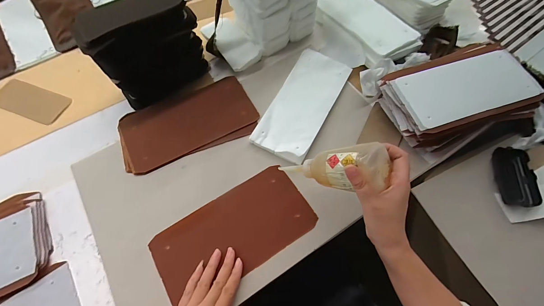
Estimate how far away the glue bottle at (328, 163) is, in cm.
37.4
